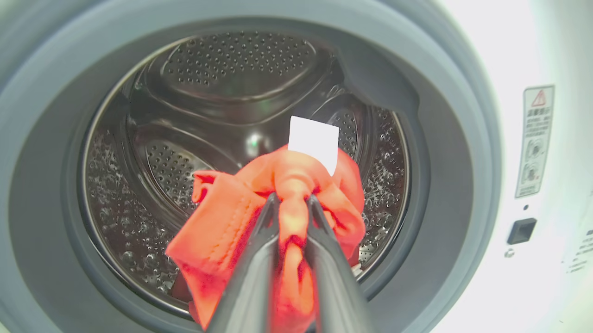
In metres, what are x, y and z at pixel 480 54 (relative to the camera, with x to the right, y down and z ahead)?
(0.093, -0.063, 0.111)

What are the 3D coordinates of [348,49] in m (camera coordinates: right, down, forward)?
(0.028, -0.071, 0.124)

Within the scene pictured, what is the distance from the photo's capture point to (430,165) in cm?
16.4

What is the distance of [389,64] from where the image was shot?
0.123 meters

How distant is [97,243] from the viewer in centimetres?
19.5

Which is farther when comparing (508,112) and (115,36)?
(508,112)

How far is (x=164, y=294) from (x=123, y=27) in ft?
0.758

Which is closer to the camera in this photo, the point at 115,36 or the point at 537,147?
the point at 115,36

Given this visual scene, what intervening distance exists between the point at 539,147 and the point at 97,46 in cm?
24.4

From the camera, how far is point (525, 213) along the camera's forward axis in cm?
15.3

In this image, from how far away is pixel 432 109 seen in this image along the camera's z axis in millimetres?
125

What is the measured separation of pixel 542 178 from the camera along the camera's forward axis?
0.143 metres

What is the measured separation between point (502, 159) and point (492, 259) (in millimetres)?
82

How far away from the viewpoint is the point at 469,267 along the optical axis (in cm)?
16.2

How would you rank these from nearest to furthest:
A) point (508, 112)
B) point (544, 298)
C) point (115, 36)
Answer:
point (115, 36) → point (508, 112) → point (544, 298)

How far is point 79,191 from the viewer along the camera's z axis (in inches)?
7.08

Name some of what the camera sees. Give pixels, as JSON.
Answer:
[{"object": "red clothes", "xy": [222, 226]}, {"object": "drum", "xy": [241, 69]}, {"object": "matt grey rubber ring", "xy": [444, 194]}]

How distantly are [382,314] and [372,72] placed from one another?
0.213 metres
